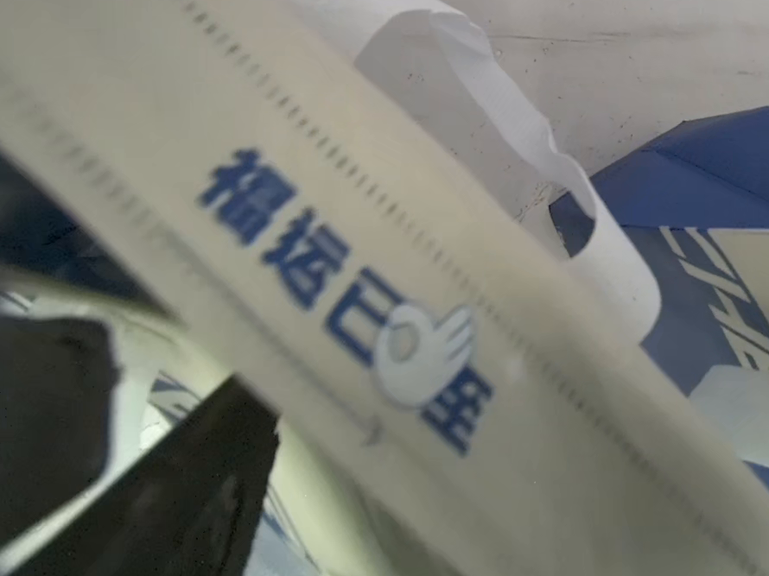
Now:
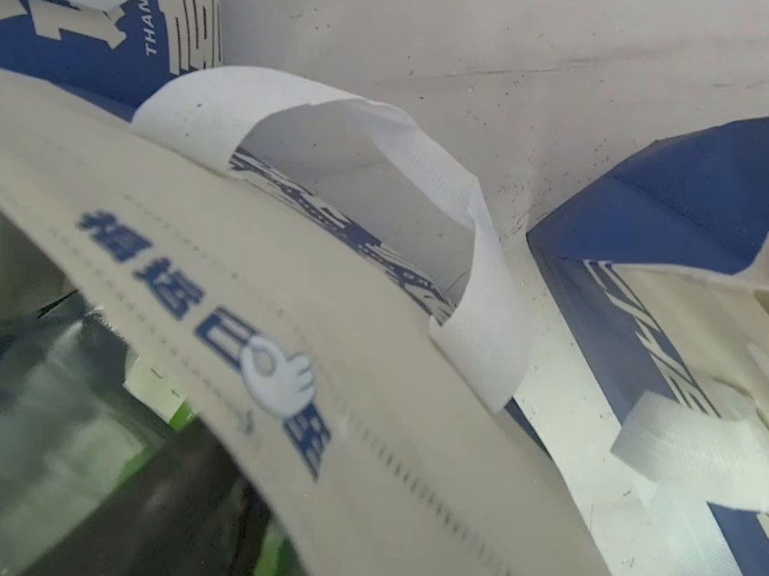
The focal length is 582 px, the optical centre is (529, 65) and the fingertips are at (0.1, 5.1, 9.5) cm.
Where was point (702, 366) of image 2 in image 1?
out of view
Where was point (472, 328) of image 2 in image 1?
[609, 266]
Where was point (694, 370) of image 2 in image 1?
out of view
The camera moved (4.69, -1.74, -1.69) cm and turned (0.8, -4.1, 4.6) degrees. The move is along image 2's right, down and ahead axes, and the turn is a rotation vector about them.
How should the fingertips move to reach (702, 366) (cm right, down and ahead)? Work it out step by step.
Same point in image 1: out of view, so can't triangulate
Estimated depth ≈ 18.1 cm
Right of the camera ≈ 5.4 cm
Down from the camera ≈ 8.8 cm
From the fingertips = (right, down, depth) - fingertips = (5.4, 8.8, 18.1) - (0.1, 5.1, 9.5) = (5.3, 3.7, 8.6) cm
Between the fingers? no
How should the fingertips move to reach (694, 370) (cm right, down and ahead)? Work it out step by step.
Same point in image 1: out of view, so can't triangulate
Estimated depth ≈ 18.5 cm
Right of the camera ≈ 5.2 cm
Down from the camera ≈ 9.1 cm
From the fingertips = (right, down, depth) - fingertips = (5.2, 9.1, 18.5) - (0.1, 5.1, 9.5) = (5.1, 4.0, 9.0) cm
Between the fingers? no
